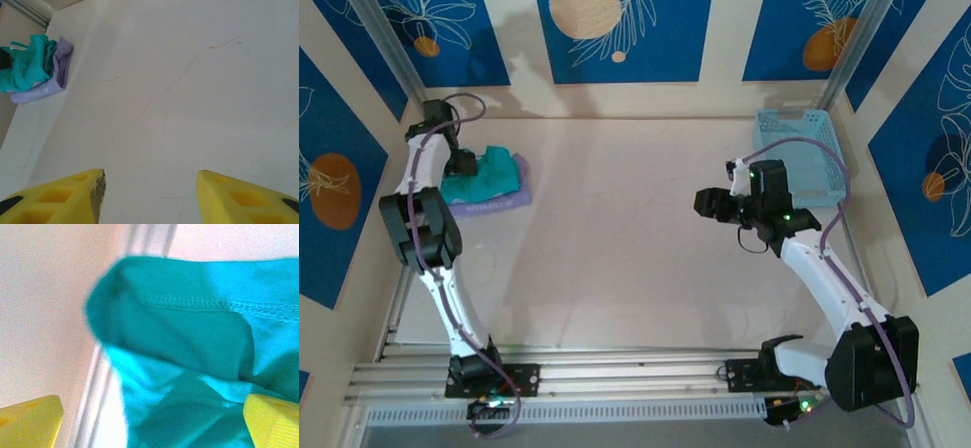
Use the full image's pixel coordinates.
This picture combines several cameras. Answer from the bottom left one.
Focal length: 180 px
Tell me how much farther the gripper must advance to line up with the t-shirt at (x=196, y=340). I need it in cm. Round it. 6cm in the pointing direction.
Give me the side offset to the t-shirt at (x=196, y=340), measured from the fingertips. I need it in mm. Should be 35mm right.
